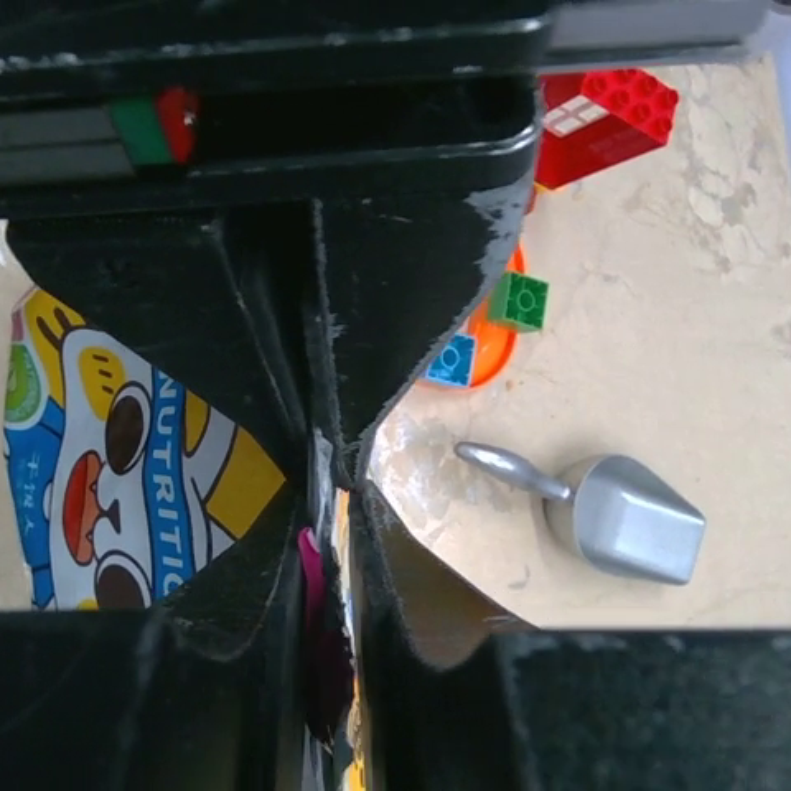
The metal scoop near (617, 511) has a depth from the camera of 51.3 cm.
To reach the metal scoop near (617, 511), the hand has to go right.
